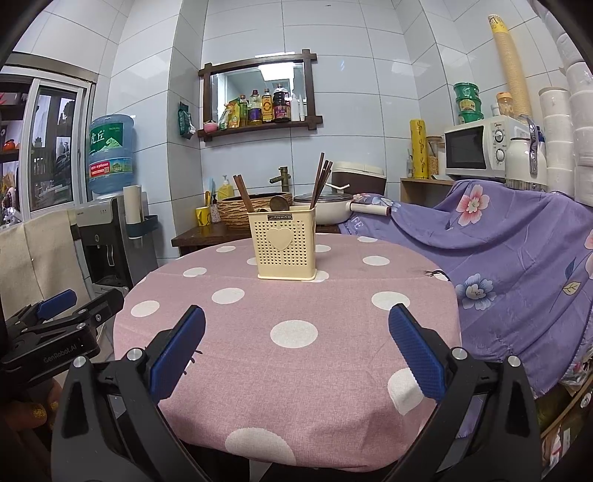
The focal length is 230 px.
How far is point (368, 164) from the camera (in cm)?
132.3
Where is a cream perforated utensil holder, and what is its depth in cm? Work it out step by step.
Position in the image: (282, 236)
Edge pixels: (281, 211), (282, 279)
Span in the image = √((282 − 281)² + (279 − 211)²) = 68 px
Actual span ≈ 15.2 cm
Depth = focal length × actual span / span in the image = 230 × 15.2 / 68 = 51.4 cm
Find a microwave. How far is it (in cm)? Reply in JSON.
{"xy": [476, 146], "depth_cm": 67.3}
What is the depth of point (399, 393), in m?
0.186
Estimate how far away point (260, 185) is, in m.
1.372
